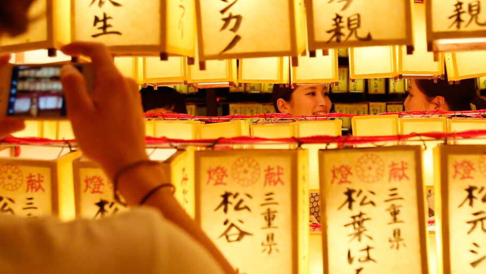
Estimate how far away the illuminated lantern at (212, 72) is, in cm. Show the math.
Opposite edges: (186, 75), (237, 72)
Physical size ≈ 36.6 cm
Size in pixels = √((237 - 186)² + (75 - 72)²) = 51 px
Focal length ≈ 390 px
Distance from the camera = focal length × physical size / size in pixels = 390 × 36.6 / 51 = 279.9 cm
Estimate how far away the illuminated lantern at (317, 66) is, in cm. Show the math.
Opposite edges: (290, 67), (337, 67)
Physical size ≈ 37.2 cm
Size in pixels = 337 - 290 = 47 px
Distance from the camera = focal length × physical size / size in pixels = 390 × 37.2 / 47 = 308.7 cm
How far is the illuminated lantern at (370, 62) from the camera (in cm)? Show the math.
Opposite edges: (349, 63), (396, 61)
Physical size ≈ 37.2 cm
Size in pixels = √((396 - 349)² + (63 - 61)²) = 47 px
Distance from the camera = focal length × physical size / size in pixels = 390 × 37.2 / 47 = 308.7 cm
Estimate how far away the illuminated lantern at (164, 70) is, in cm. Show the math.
Opposite edges: (143, 71), (185, 70)
Physical size ≈ 33.7 cm
Size in pixels = √((185 - 143)² + (71 - 70)²) = 42 px
Distance from the camera = focal length × physical size / size in pixels = 390 × 33.7 / 42 = 312.9 cm
